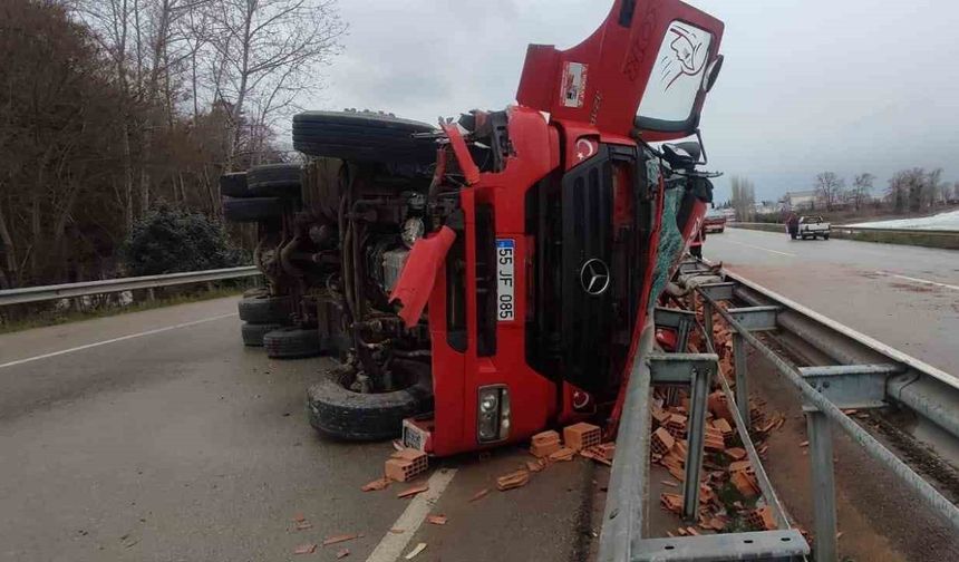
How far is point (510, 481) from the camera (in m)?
3.424
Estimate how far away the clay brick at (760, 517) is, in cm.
284.2
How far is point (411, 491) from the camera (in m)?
3.441
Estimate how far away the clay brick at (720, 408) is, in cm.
456.6
